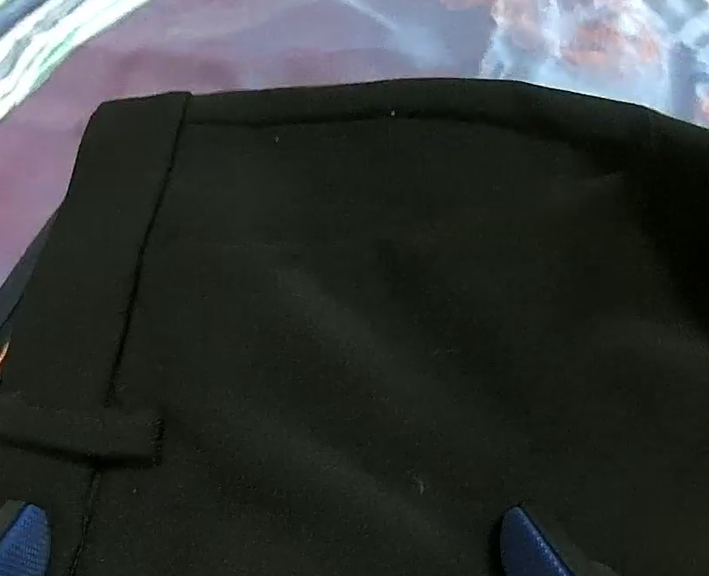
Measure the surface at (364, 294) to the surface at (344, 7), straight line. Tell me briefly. Roughly 17.7 cm.
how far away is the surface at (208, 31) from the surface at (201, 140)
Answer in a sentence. I get 10.2 cm.
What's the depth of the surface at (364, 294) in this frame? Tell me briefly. About 13.2 cm from the camera.
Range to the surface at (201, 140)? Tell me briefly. About 16.8 cm from the camera.
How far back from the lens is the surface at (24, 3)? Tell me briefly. Somewhere near 28.4 cm.
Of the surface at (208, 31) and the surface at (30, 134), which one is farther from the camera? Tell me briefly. Looks like the surface at (208, 31).
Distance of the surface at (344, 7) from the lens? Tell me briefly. About 23.9 cm from the camera.
